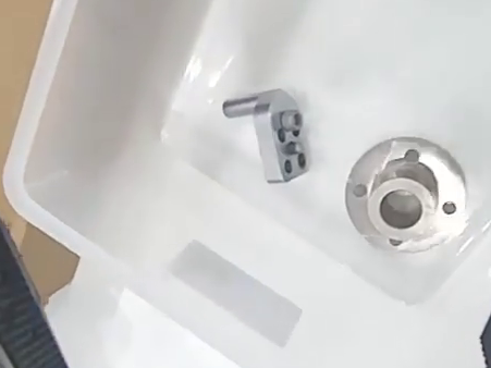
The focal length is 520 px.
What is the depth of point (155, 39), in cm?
24.9
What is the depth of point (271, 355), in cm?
20.8
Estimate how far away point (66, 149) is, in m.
0.22
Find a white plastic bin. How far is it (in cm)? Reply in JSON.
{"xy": [65, 86], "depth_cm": 21.2}
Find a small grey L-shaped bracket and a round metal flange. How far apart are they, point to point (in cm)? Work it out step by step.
Small grey L-shaped bracket: pixel (282, 139), depth: about 24.6 cm
Round metal flange: pixel (406, 194), depth: about 23.7 cm
Offset across the image: about 6.1 cm
Depth offset = 24.6 - 23.7 = 0.9 cm
Straight-line distance = sqrt(offset across the image^2 + depth offset^2) = sqrt(6.1^2 + 0.9^2) = 6.2 cm
